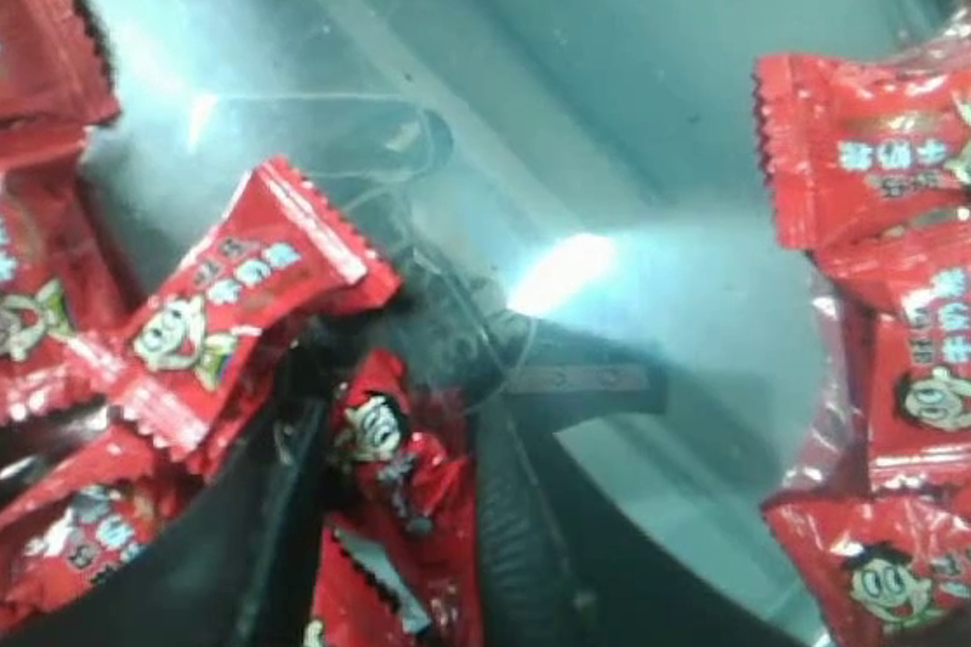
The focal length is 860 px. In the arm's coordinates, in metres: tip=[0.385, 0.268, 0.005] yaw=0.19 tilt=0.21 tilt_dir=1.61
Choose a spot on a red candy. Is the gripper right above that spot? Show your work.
Red candy: at (869, 142)
Where the gripper would land: (407, 455)
Offset right in the image ≈ 0.065 m
Offset up in the image ≈ 0.045 m
Image right, in the arm's axes = (cos(yaw), sin(yaw)) = (cos(0.19), sin(0.19)) = (0.982, 0.189)
Image up, in the arm's axes = (-sin(yaw), cos(yaw)) = (-0.189, 0.982)
Move = offset right × image right + offset up × image up = 0.065 × (0.982, 0.189) + 0.045 × (-0.189, 0.982) = (0.055, 0.056) m
Target = tip + move = (0.385, 0.268) + (0.055, 0.056) = (0.440, 0.324) m
Distance to move = √(0.055² + 0.056²) = 0.078 m
Lined up (within 0.02 m)? 0.078 ≥ 0.02, so no
